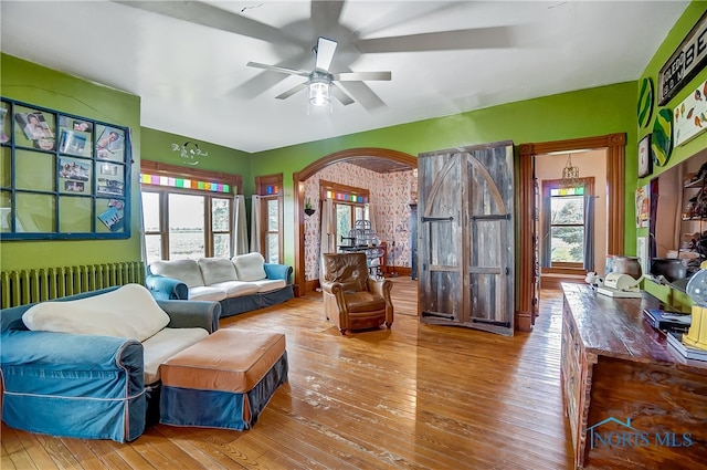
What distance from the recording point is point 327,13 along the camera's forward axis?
2271 millimetres

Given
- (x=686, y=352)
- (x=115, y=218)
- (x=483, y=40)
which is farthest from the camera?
(x=115, y=218)

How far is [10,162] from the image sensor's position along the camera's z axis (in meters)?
2.77

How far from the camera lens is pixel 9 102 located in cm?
275

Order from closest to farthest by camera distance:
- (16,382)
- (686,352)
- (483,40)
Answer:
(686,352), (16,382), (483,40)

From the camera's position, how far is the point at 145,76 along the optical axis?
3229mm

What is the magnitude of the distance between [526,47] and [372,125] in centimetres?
248

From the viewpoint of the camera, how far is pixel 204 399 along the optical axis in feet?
6.84

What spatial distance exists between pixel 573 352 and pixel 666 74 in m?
2.27

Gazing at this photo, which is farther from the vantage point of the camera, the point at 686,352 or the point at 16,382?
the point at 16,382

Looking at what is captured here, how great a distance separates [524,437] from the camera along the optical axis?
200cm

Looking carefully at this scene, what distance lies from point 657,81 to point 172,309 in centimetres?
464

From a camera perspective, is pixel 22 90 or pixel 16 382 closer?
pixel 16 382

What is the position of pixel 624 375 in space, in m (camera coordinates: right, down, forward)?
(1.33, 0.69, 1.57)

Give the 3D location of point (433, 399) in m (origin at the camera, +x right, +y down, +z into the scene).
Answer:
(0.61, 1.26, 2.44)

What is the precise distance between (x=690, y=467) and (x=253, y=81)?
415 cm

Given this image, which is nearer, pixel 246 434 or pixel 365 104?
pixel 246 434

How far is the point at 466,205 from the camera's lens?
402cm

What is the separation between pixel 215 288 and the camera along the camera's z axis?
15.5 feet

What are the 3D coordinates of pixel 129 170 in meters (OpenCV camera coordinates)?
(-2.49, -0.71, 3.56)

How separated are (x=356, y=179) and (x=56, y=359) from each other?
23.1 ft

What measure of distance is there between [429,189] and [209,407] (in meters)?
3.42

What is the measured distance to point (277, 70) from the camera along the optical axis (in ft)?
8.12
